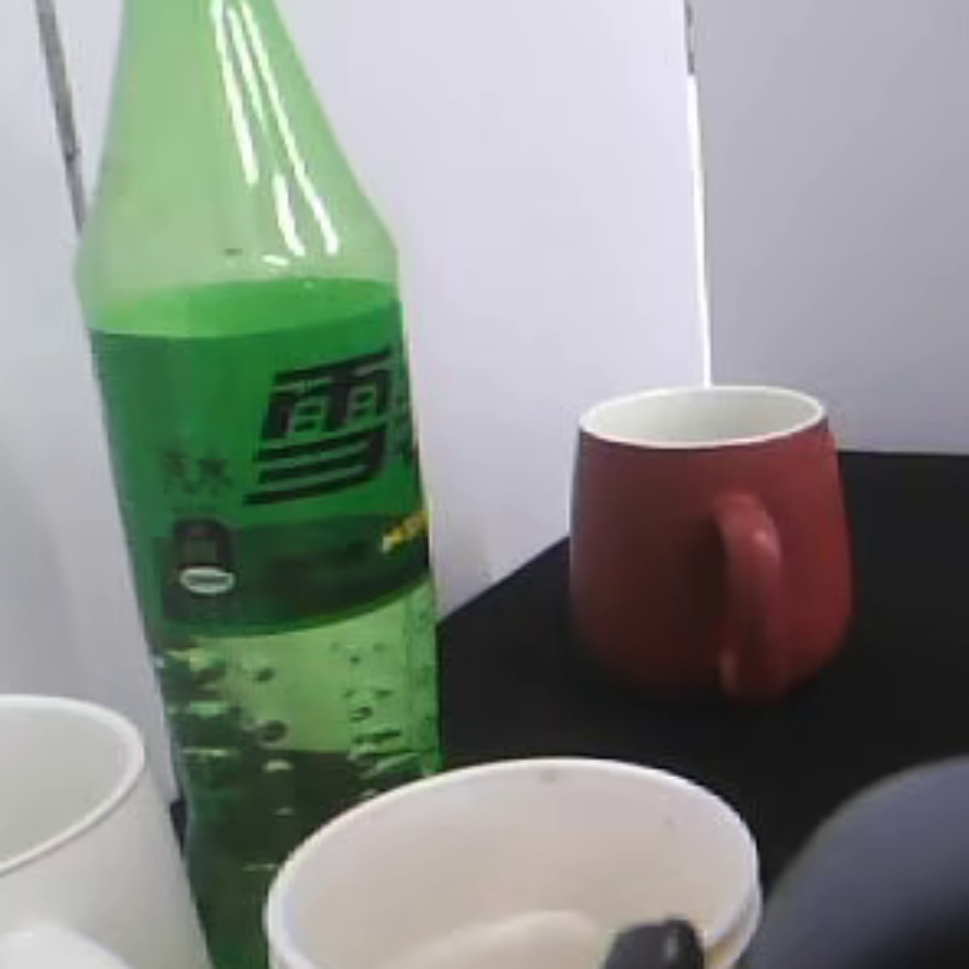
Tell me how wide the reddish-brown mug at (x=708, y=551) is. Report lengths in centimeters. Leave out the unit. 8.6
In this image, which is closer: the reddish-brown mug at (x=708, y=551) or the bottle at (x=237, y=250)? bottle
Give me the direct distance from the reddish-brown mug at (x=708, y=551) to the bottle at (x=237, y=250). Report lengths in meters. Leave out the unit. 0.200
